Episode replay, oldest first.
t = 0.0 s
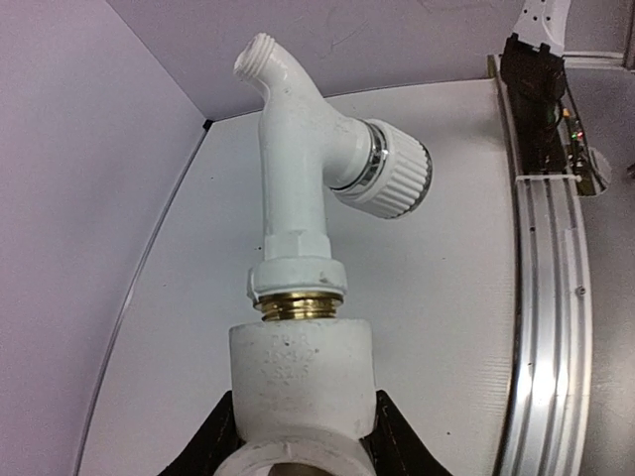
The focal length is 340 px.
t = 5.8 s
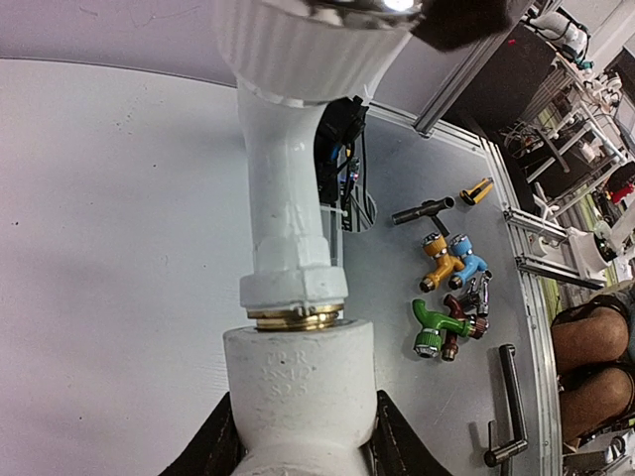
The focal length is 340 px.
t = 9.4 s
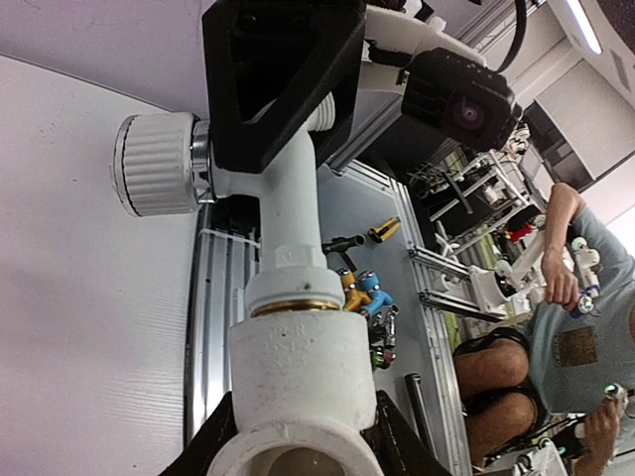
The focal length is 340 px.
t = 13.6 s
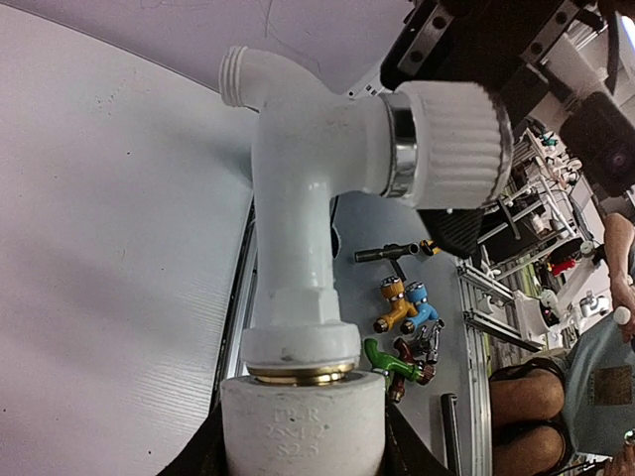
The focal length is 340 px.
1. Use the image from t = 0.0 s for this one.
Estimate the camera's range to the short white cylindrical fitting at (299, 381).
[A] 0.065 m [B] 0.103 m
A
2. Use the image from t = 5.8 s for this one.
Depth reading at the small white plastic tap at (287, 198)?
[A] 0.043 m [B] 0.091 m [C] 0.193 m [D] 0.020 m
B
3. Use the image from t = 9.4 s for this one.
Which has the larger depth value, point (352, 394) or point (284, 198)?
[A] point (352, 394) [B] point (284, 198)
B
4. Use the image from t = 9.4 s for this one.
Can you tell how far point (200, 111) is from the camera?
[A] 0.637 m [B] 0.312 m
A
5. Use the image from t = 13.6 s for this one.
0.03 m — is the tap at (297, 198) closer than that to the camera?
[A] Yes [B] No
B
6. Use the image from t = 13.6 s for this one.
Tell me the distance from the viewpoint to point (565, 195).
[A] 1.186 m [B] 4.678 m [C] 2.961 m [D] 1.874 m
D
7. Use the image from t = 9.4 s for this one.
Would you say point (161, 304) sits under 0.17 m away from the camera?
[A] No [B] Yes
A
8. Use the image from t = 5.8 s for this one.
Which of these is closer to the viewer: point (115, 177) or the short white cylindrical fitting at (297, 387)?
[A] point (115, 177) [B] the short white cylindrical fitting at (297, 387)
B
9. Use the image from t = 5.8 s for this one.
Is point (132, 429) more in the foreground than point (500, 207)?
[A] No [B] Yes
B
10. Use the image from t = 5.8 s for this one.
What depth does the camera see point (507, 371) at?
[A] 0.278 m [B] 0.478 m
B
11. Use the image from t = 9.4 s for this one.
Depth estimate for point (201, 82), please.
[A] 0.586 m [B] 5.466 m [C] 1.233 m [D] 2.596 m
A
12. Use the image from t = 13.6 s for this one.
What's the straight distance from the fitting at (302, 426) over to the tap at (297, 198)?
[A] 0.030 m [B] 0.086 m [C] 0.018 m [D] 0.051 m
D
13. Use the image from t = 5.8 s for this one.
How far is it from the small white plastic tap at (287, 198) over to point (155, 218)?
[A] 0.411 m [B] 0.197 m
A
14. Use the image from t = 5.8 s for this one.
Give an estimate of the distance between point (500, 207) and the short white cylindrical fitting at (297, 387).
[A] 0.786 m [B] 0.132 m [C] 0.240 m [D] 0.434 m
A
